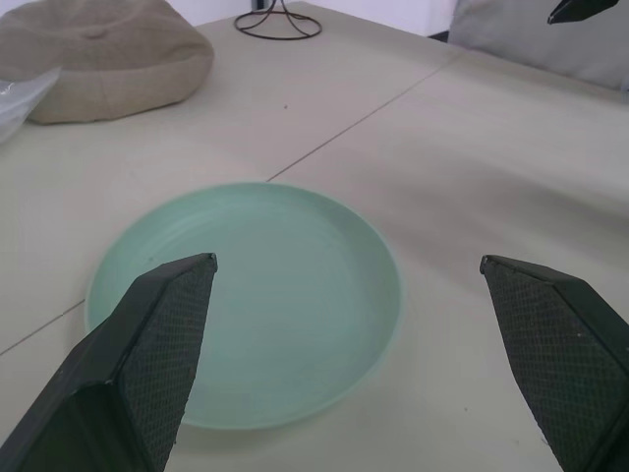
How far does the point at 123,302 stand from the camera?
7.1 centimetres

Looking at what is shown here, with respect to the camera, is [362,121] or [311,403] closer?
[311,403]

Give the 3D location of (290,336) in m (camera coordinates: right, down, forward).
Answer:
(-0.014, 0.059, 0.234)

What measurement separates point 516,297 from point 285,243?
21.5 centimetres

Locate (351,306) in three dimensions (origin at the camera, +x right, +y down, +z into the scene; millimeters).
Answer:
(24, 44, 252)

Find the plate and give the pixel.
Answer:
[247,306]

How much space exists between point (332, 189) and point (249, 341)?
6.75 inches

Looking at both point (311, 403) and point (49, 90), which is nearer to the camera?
point (311, 403)

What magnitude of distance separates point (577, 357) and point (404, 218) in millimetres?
264

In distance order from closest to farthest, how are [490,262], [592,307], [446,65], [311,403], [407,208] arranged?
[592,307], [490,262], [311,403], [407,208], [446,65]

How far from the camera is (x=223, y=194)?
317mm

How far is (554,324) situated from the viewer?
73 mm

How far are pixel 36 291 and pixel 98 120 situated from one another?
24.3cm

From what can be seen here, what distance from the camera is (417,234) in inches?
12.29

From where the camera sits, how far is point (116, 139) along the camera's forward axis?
0.400m

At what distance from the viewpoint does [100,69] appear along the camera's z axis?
1.407 feet

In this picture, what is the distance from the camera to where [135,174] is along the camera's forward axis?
35.5 centimetres

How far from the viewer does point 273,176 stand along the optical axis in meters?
0.366
